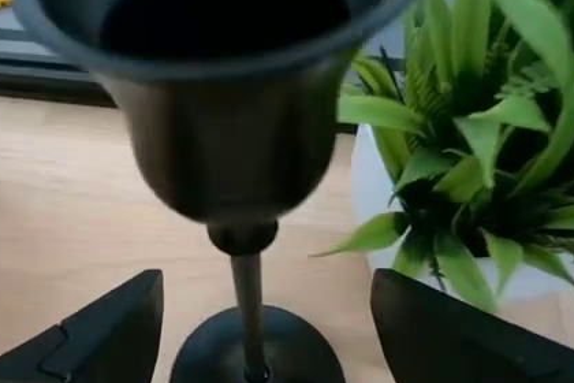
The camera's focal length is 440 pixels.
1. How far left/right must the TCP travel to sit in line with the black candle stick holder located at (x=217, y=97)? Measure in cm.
1.1 cm to the left
